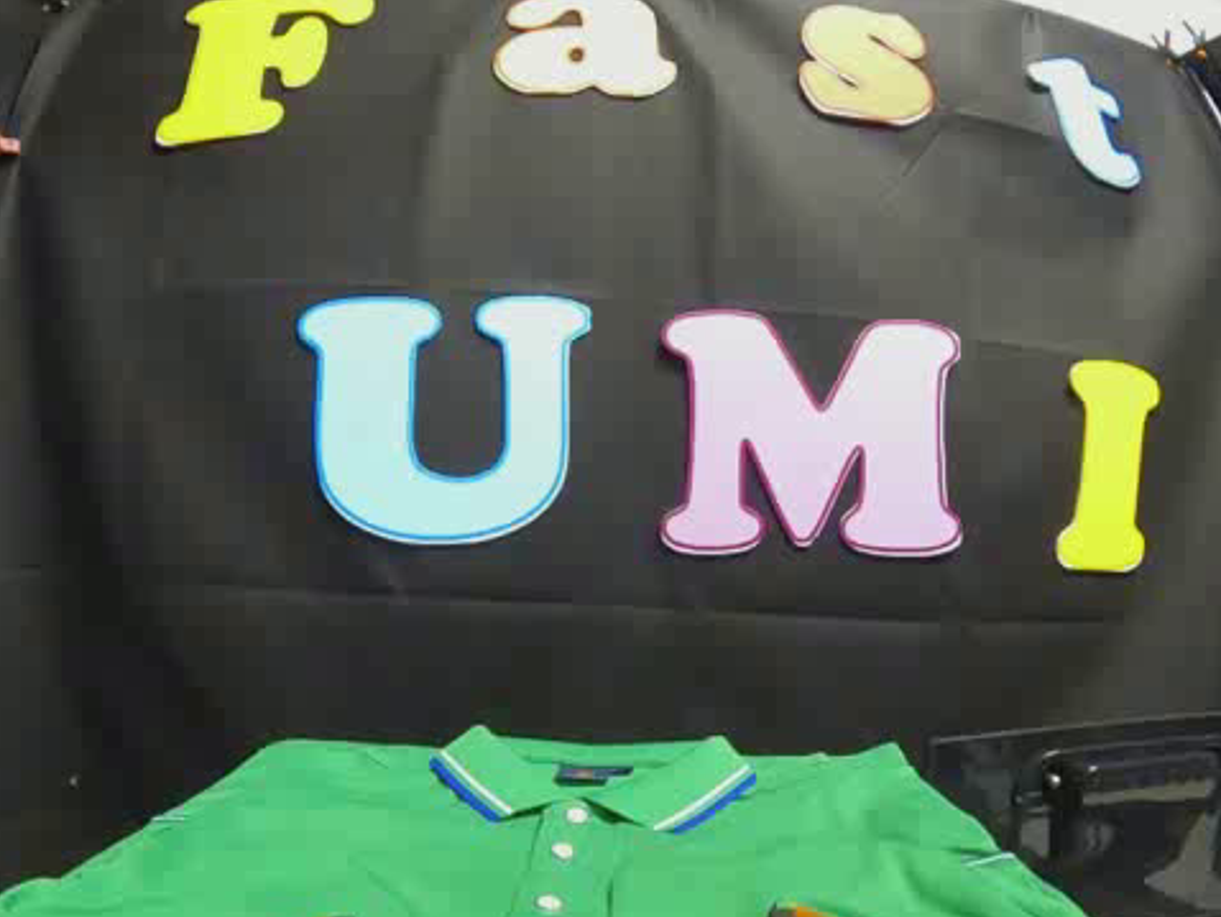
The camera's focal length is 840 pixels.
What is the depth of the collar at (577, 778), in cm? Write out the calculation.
True size ≈ 16.1 cm
Endpoints: (434, 773), (748, 786)
Apparent size = √((748 - 434)² + (786 - 773)²) = 314 px
Depth = focal length · true size / apparent size = 840 · 16.1 / 314 = 43.1 cm
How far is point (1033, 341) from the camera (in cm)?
92.7
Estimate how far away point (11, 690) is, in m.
0.90
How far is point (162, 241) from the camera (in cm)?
88.9
